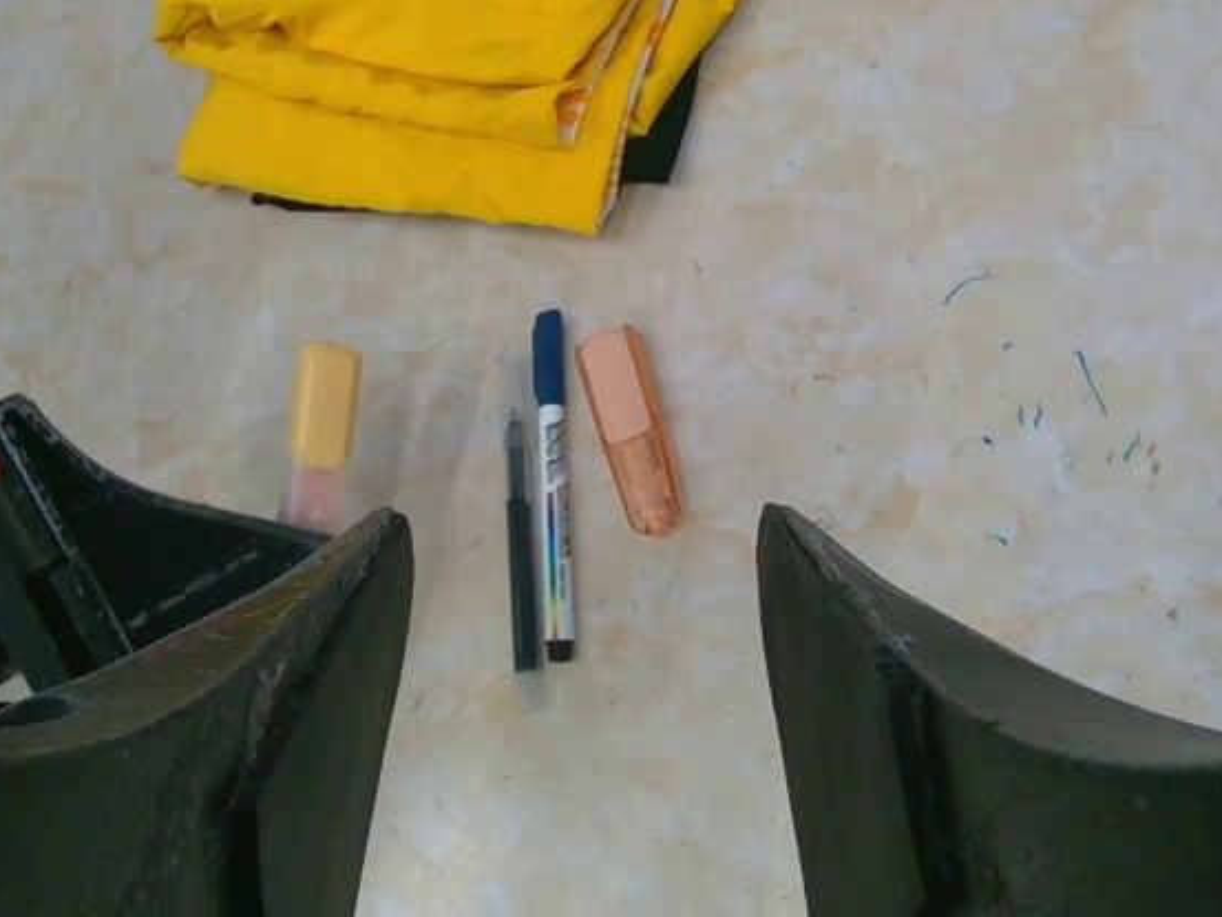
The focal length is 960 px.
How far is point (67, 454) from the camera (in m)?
0.28
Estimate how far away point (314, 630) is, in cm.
9.8
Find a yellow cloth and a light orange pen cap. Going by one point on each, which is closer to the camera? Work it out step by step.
Yellow cloth: pixel (392, 93), depth ≈ 43.3 cm
Light orange pen cap: pixel (613, 354), depth ≈ 37.5 cm
Depths: 37.5 < 43.3
Closer to the camera: light orange pen cap
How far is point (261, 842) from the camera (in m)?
0.08
